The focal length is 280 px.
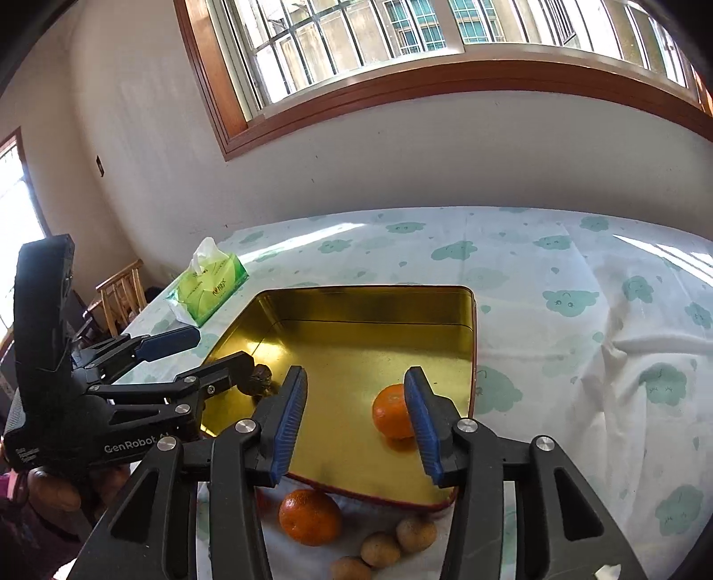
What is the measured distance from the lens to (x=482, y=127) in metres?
0.421

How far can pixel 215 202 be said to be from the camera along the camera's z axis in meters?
0.948

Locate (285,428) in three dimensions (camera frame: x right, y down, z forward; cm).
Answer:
(-2.3, 4.0, 8.0)

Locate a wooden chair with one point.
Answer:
[118,295]

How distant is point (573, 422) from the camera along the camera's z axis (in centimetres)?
13.5

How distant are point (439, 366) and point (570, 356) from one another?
0.121 metres

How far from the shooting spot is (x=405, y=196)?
0.609m

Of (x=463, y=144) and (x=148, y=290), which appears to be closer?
(x=463, y=144)

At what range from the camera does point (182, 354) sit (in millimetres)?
341

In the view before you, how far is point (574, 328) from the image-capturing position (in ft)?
0.649

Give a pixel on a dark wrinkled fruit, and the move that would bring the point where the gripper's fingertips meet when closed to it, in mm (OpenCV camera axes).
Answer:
[261,377], offset (-87, 31, 106)

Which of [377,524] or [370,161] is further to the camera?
[370,161]

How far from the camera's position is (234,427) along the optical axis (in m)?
0.075

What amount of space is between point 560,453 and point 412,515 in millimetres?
109

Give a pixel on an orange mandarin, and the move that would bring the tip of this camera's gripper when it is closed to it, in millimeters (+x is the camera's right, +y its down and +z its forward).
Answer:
(392,413), offset (24, 36, 42)

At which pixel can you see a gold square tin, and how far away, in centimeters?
(370, 299), 26.5 centimeters

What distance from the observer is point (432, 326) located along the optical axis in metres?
0.261

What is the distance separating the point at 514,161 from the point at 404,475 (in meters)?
0.566

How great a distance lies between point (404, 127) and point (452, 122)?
0.105m

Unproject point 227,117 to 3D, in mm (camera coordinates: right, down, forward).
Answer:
(-418, -608, 671)

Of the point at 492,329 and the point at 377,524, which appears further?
the point at 492,329
